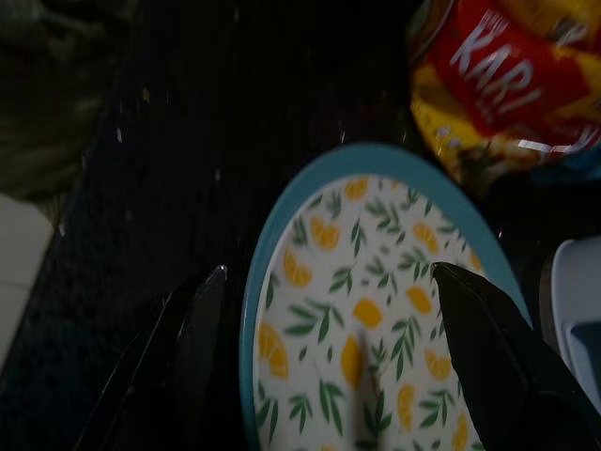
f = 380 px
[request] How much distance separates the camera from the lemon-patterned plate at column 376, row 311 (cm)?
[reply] The lemon-patterned plate at column 376, row 311 sits about 17.8 cm away.
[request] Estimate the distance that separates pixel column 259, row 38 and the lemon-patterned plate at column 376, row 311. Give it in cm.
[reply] That's roughly 15.4 cm.
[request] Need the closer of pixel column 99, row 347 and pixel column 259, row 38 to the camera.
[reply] Pixel column 99, row 347, I think.
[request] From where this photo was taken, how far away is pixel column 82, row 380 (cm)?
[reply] I'd estimate 10.8 cm.
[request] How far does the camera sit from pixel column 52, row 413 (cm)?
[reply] It's about 10.2 cm away.
